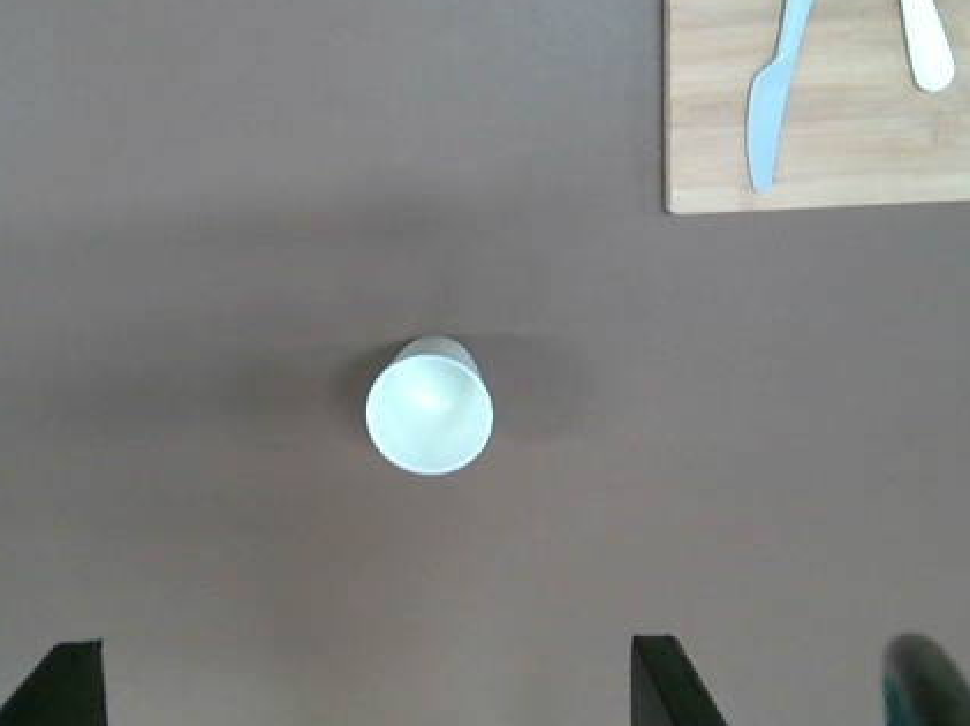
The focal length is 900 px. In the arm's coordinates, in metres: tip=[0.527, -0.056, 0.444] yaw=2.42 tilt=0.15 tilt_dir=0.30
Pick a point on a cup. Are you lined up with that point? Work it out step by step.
Cup: pixel (429, 404)
Going straight down, the gripper lands at: (457, 252)
Offset right in the picture ~ -0.015 m
Offset up in the picture ~ -0.087 m
Picture right, in the arm's axes = (cos(yaw), sin(yaw)) = (cos(2.42), sin(2.42)) = (-0.751, 0.661)
Picture up, in the arm's axes = (-sin(yaw), cos(yaw)) = (-0.661, -0.751)
Move = offset right * picture right + offset up * picture up = -0.015 * (-0.751, 0.661) + (-0.087) * (-0.661, -0.751) = (0.069, 0.055) m
Goal = tip + move = (0.527, -0.056) + (0.069, 0.055) = (0.596, -0.001) m
Distance to move = sqrt(0.069**2 + 0.055**2) = 0.088 m
Lined up (within 0.02 m)? 0.088 >= 0.02, so no
